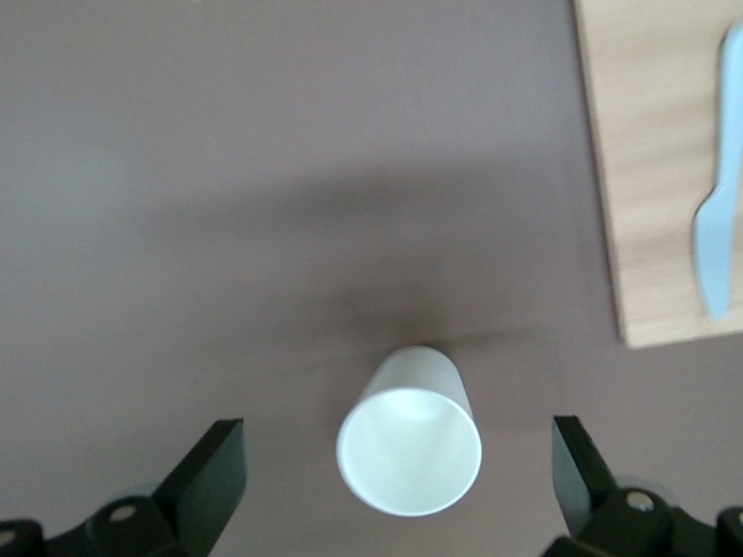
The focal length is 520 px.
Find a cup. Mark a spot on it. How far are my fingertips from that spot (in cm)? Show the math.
Where the fingertips would meet: at (399, 425), depth ≈ 16.4 cm
Cup: at (395, 470), depth ≈ 30.3 cm
Forward = object depth − fingertip depth = 30.3 − 16.4 = 13.9 cm
Right of the fingertips ≈ -1.1 cm
Down from the fingertips ≈ 7.7 cm
Distance = √(forward² + right² + down²) = √(13.9² + (-1.1)² + 7.7²) = 15.9 cm
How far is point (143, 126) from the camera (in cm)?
32.6
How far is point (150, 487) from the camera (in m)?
0.370
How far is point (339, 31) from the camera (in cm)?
31.1
